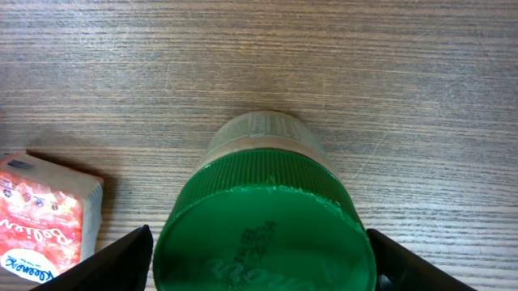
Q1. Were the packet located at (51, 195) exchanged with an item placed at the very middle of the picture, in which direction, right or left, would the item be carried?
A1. left

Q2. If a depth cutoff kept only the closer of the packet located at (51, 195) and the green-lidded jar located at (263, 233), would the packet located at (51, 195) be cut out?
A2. yes

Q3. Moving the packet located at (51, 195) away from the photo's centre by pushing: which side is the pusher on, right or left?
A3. right

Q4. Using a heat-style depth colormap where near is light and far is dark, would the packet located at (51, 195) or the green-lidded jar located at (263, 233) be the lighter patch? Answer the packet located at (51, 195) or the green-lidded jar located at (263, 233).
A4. the green-lidded jar

